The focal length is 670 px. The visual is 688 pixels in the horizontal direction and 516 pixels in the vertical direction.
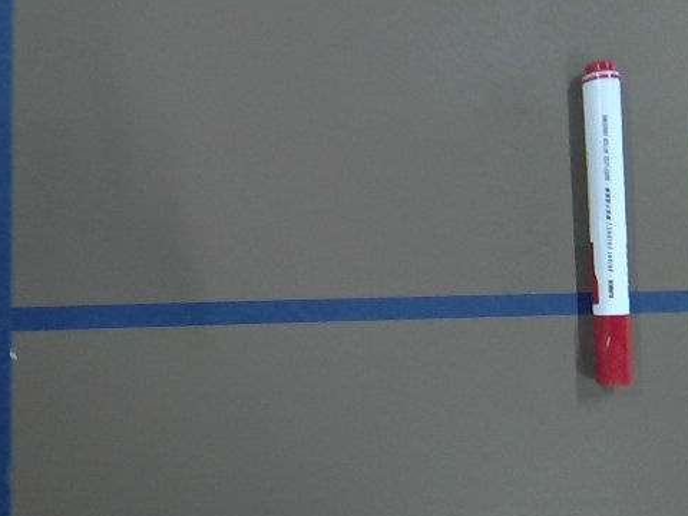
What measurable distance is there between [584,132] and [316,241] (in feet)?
0.44

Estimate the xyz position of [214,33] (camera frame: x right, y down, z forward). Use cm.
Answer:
(-5.6, -9.6, 28.8)

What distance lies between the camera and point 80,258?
27.4cm

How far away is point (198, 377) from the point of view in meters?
0.28

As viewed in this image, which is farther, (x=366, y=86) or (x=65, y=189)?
(x=366, y=86)

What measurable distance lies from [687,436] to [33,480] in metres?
0.29

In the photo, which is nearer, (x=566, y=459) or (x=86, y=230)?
(x=86, y=230)

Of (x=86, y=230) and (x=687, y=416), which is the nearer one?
(x=86, y=230)

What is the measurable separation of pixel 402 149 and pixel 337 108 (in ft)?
0.11

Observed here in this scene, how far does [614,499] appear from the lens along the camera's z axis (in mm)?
304

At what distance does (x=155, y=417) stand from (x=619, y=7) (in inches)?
11.01

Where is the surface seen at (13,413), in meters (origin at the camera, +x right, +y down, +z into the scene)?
(-0.136, 0.064, 0.266)

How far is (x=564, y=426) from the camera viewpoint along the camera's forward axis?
30.3cm

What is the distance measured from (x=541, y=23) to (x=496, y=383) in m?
0.17

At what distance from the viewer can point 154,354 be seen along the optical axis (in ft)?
0.91

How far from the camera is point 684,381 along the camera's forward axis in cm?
31.3

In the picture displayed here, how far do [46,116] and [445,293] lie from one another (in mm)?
186

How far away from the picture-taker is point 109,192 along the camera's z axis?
0.28m

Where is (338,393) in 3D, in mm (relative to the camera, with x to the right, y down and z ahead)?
(-2, 59, 287)

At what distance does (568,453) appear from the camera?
302 millimetres

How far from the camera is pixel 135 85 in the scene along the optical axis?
28.2cm
